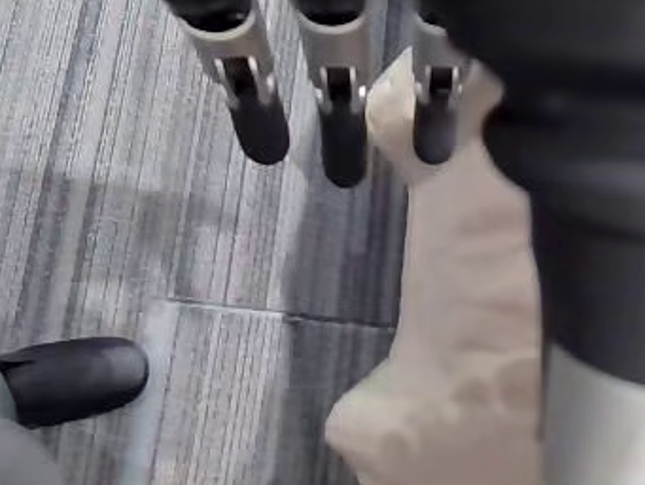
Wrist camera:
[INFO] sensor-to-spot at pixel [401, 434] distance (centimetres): 32.5
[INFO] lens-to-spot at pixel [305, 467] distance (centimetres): 58.0
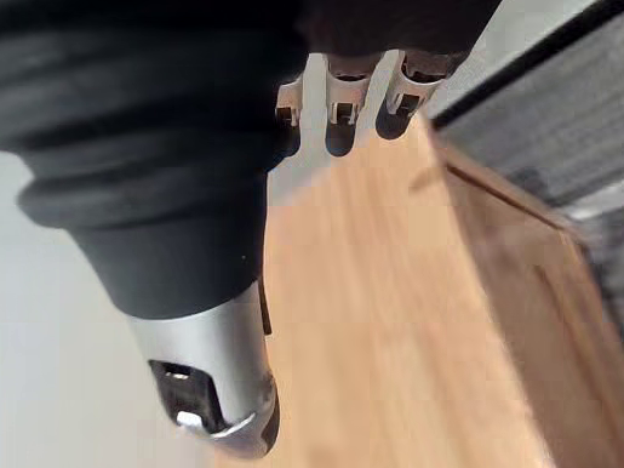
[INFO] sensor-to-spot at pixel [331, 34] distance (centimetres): 7.7
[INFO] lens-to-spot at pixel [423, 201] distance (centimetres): 32.5
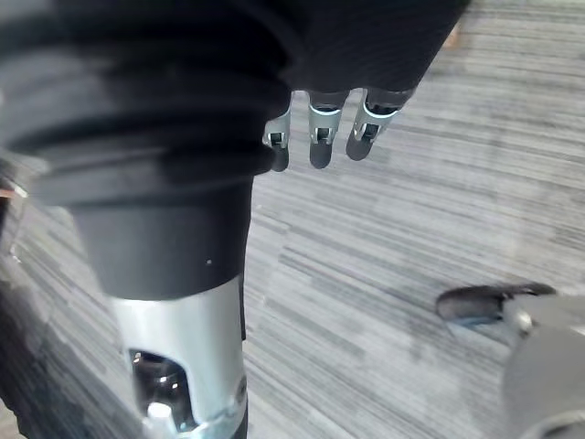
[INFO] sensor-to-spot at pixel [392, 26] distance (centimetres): 7.1
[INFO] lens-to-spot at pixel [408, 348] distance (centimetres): 56.2
